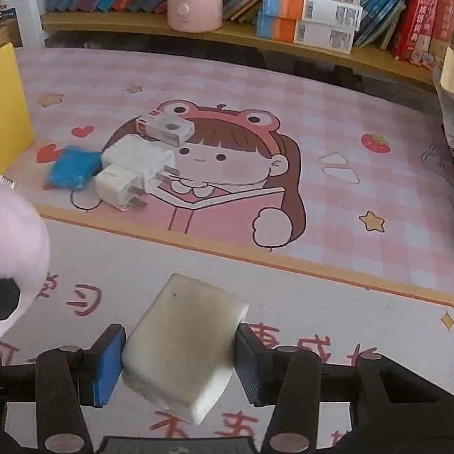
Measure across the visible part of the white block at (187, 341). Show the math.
True span ≈ 5.1 cm
Edge pixels: (154, 405), (216, 287)
Apparent span = sqrt((216 - 154)^2 + (405 - 287)^2) = 133 px
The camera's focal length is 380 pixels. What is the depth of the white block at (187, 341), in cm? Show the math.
Distance from the camera = focal length * true span / apparent span = 380 * 5.1 / 133 = 14.6 cm
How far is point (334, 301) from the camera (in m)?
0.26
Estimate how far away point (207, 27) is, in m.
0.51
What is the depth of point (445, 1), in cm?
41.0
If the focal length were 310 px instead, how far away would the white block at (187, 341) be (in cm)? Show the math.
Distance from the camera = focal length * true span / apparent span = 310 * 5.1 / 133 = 11.9 cm
